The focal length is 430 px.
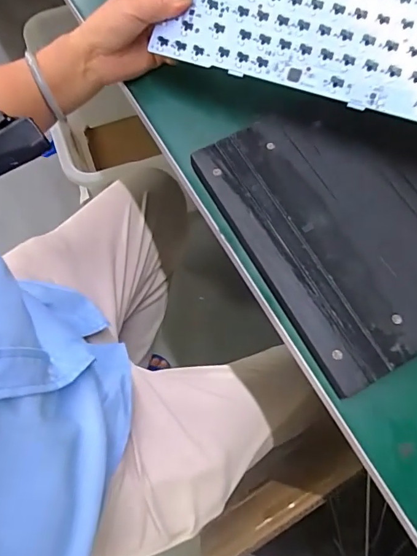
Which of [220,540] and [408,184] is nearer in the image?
[408,184]

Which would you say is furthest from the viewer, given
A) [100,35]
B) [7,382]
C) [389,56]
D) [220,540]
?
[220,540]

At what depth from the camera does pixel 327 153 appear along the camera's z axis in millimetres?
398

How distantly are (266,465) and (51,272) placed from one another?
431 mm

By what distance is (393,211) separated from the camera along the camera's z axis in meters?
0.38

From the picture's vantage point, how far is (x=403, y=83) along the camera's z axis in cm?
35.0

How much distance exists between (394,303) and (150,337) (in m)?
0.47

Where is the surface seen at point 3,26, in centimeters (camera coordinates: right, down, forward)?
(-59.3, -73.0, 121.9)

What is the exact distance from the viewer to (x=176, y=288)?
1.12 m

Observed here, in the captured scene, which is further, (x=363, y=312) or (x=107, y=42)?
(x=107, y=42)

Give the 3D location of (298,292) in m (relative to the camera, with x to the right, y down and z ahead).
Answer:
(0.073, 0.011, 0.356)

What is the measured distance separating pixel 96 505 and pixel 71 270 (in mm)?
334

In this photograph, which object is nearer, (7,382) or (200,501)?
(7,382)

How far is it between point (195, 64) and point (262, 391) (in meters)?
0.40

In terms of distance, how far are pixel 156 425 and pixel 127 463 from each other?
0.06 meters

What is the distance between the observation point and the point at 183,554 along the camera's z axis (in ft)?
3.11

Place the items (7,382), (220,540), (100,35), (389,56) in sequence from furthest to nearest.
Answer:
1. (220,540)
2. (100,35)
3. (389,56)
4. (7,382)

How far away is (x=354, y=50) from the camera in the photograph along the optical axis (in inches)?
14.03

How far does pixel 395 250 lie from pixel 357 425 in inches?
5.75

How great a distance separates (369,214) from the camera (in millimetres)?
374

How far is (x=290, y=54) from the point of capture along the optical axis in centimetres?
37.3

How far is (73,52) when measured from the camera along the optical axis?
40.1 cm

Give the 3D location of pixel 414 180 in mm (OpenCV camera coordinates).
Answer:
(184, -88, 387)
